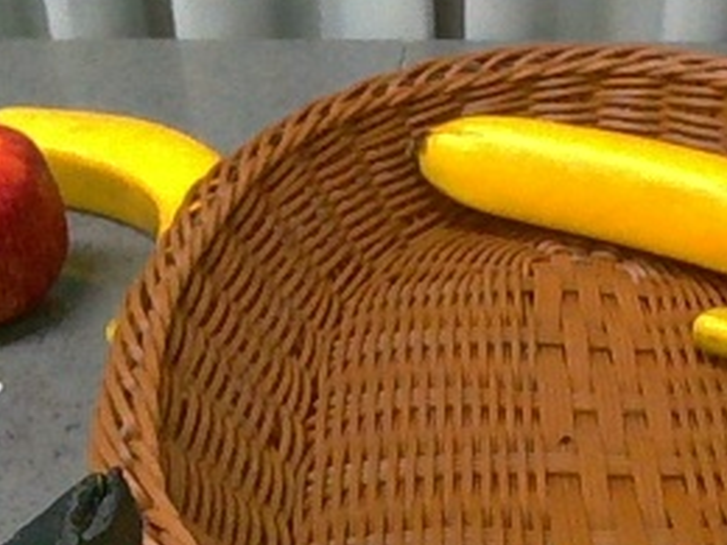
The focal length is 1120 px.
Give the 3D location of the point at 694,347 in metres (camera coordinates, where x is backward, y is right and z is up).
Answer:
(-0.351, 0.106, -0.024)

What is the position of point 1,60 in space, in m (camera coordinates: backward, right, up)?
(-0.641, -0.202, 0.120)

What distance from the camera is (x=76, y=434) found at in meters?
0.354

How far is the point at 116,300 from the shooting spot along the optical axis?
41.8 cm

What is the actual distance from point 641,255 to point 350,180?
0.354ft

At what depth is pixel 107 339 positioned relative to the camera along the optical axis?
1.297 ft

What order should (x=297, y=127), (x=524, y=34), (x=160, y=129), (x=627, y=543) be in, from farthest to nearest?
(x=524, y=34), (x=160, y=129), (x=297, y=127), (x=627, y=543)

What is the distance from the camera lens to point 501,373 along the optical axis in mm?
348

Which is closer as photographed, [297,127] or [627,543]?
[627,543]

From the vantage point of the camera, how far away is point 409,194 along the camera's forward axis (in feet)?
1.357

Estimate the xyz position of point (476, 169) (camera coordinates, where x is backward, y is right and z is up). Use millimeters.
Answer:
(-397, 41, 37)

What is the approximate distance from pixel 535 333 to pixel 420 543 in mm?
98

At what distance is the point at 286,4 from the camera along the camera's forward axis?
664 mm

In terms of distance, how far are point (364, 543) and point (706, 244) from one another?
15.5cm

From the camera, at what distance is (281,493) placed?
0.300 meters

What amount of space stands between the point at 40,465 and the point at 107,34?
39.1 centimetres

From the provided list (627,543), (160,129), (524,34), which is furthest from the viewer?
(524,34)

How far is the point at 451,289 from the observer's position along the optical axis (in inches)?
15.27

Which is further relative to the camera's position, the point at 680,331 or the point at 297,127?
the point at 297,127

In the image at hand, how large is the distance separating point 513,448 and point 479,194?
0.371ft

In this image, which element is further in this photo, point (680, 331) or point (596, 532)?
point (680, 331)

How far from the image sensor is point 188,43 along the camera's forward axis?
25.78 inches

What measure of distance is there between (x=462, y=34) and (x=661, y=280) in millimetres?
313
